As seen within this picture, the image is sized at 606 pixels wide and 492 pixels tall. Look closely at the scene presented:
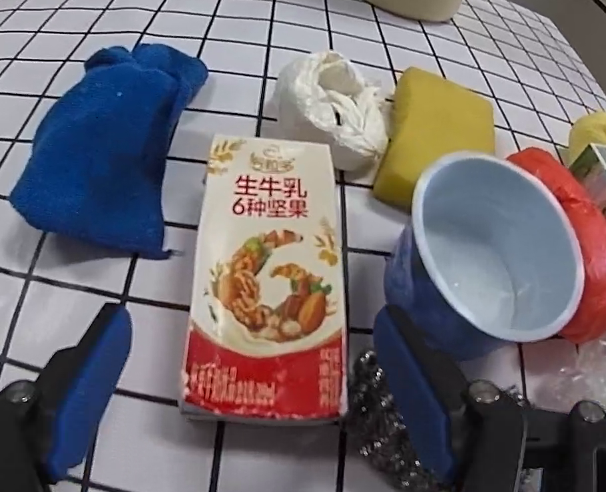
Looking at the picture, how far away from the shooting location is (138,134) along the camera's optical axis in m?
0.157

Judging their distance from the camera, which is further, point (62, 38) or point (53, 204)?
point (62, 38)

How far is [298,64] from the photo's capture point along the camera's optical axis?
19.2cm

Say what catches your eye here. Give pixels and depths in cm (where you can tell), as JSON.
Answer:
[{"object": "white bag", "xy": [333, 106], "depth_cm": 20.1}, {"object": "red milk box", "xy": [270, 283], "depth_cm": 13.3}, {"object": "steel scrubber", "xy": [387, 409]}]

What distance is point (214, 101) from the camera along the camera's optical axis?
218 millimetres

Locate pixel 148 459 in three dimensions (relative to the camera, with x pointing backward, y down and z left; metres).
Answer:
(-0.123, 0.078, 0.051)

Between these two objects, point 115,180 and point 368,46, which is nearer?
point 115,180

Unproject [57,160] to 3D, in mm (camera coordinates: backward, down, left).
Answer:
(-136, -32, 96)

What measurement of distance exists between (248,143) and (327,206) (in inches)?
1.65

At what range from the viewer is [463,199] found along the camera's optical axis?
174 millimetres

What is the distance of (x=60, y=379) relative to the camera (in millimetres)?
74

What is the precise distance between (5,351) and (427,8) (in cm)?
39.6

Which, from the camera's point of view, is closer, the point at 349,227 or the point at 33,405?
the point at 33,405

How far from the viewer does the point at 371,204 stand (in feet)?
0.660

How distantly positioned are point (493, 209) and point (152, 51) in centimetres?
19.3

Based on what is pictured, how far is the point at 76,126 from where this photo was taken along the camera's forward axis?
0.138 meters

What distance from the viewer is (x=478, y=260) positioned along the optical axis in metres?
0.193

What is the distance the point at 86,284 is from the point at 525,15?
57.7cm
